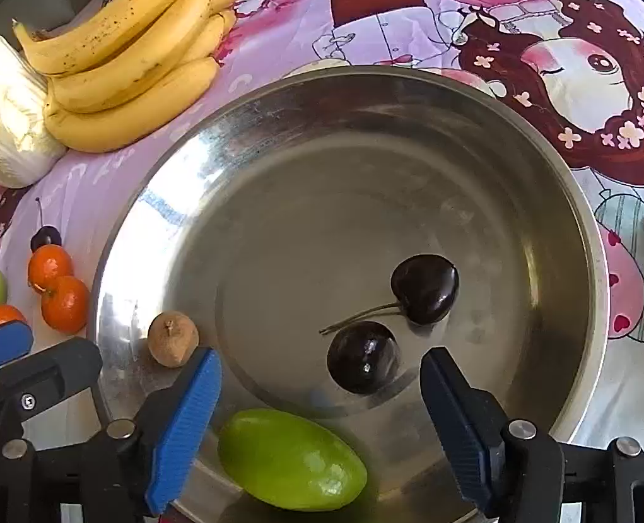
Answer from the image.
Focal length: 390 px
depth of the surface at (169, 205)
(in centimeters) 20.7cm.
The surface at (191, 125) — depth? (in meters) 0.256m.
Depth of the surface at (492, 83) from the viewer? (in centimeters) 19.4cm.
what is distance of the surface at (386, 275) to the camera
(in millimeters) 174mm.
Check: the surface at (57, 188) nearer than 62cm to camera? Yes.
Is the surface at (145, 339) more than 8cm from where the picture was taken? Yes.
